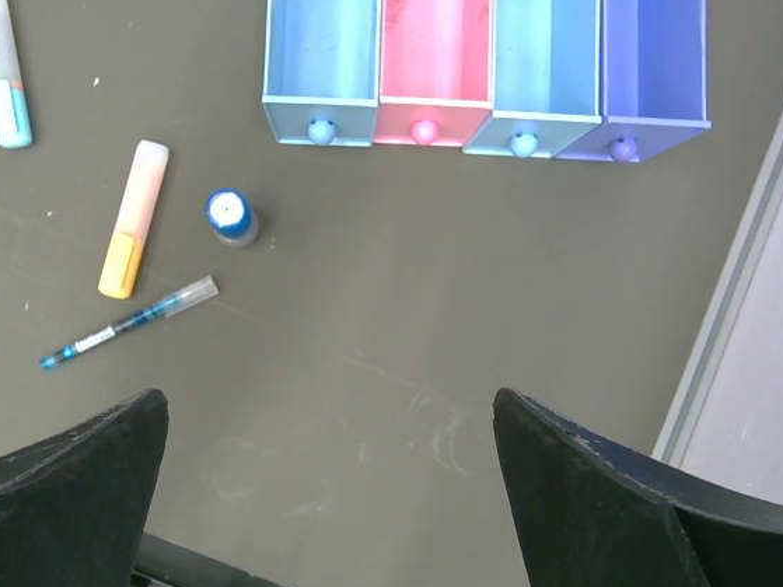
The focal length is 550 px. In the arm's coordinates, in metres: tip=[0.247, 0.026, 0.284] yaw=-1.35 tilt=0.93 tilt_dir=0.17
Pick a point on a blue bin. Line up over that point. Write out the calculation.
Blue bin: at (322, 28)
Spot straight below the gripper: (307, 373)
Offset right in the image ≈ 0.008 m
Offset up in the image ≈ 0.264 m
Image right, in the arm's axes = (cos(yaw), sin(yaw)) = (cos(-1.35), sin(-1.35)) = (0.219, -0.976)
Image up, in the arm's axes = (-sin(yaw), cos(yaw)) = (0.976, 0.219)
Move = offset right × image right + offset up × image up = 0.008 × (0.219, -0.976) + 0.264 × (0.976, 0.219) = (0.259, 0.050) m
Target = tip + move = (0.247, 0.026) + (0.259, 0.050) = (0.506, 0.076) m
Length of the move = √(0.259² + 0.050²) = 0.264 m
Already lined up (within 0.02 m)? 0.264 ≥ 0.02, so no
